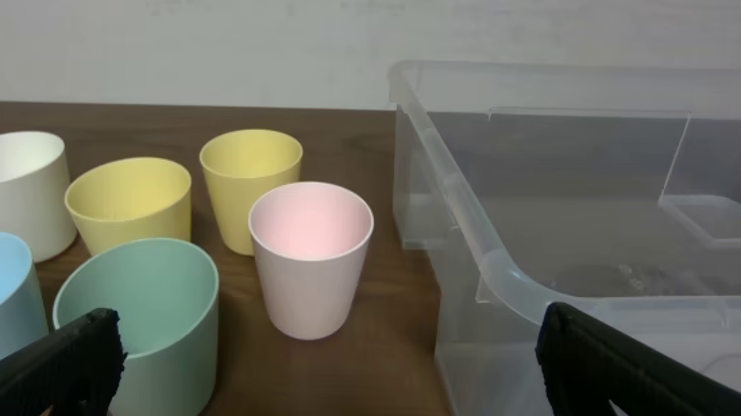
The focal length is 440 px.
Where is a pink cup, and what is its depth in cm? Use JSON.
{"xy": [311, 218], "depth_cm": 30.5}
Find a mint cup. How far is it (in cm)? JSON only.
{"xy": [151, 280], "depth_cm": 25.3}
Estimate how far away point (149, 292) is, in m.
0.256
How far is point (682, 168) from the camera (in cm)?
41.6
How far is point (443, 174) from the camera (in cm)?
22.5
